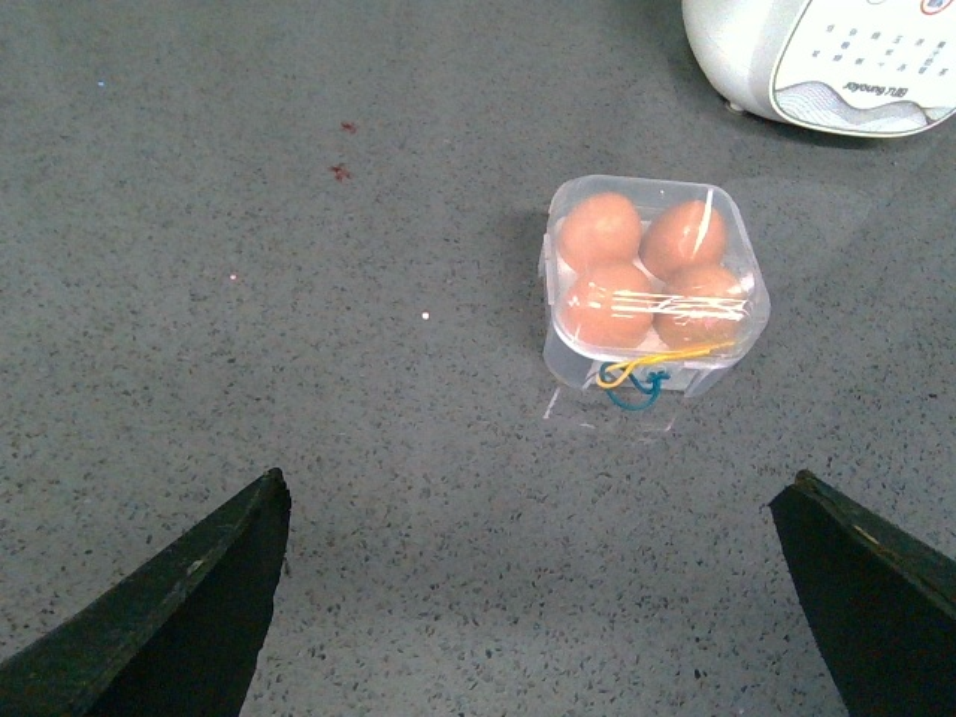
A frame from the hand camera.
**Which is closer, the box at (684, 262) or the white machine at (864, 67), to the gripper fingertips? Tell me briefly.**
I'd say the box.

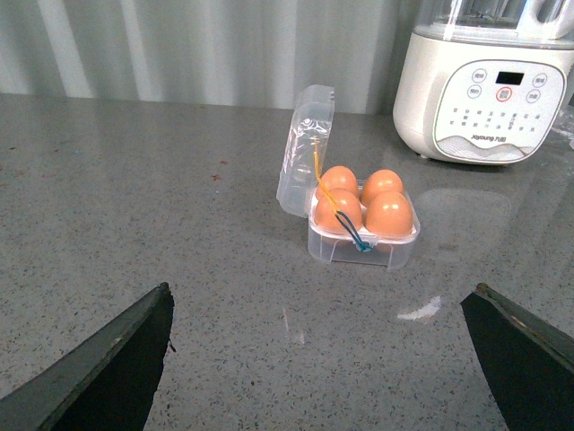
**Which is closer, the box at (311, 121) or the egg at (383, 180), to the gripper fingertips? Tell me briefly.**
I'd say the box.

